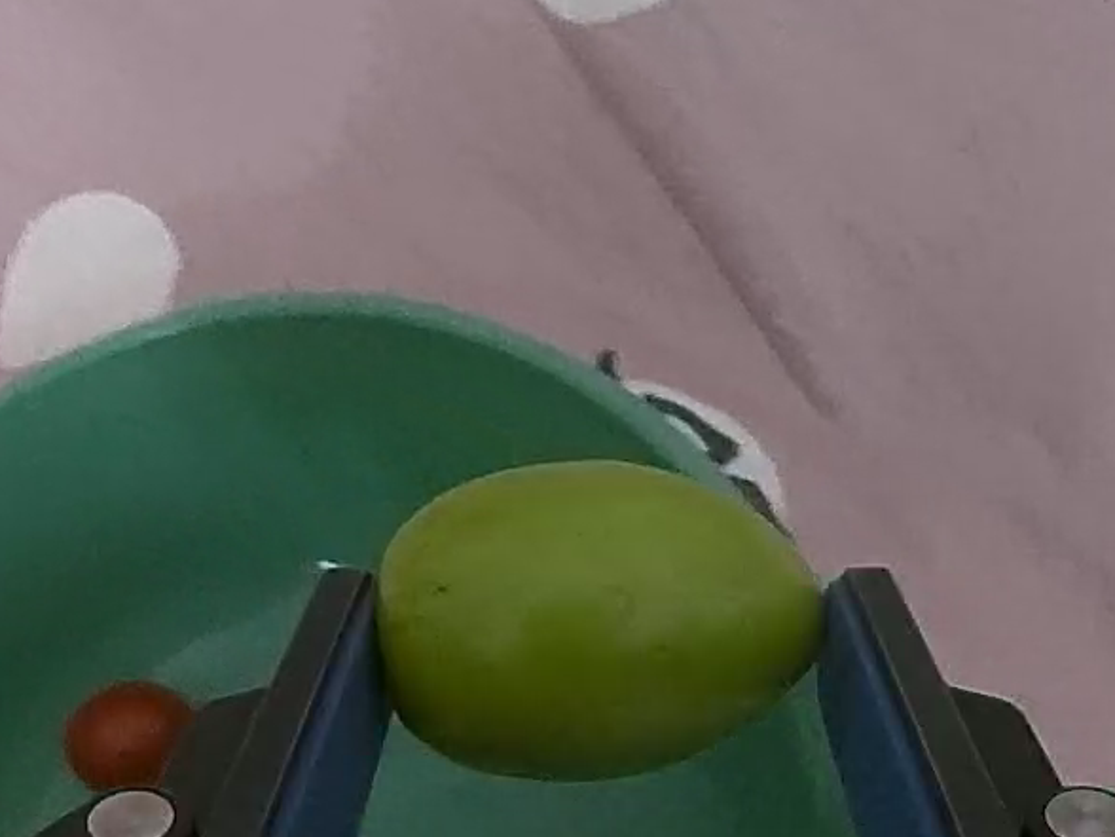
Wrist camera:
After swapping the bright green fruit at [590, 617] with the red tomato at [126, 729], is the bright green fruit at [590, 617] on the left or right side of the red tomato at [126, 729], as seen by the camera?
Left

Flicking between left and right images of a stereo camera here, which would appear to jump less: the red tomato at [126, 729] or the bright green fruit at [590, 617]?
The red tomato

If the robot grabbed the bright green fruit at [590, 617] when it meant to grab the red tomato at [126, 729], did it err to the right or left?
Right

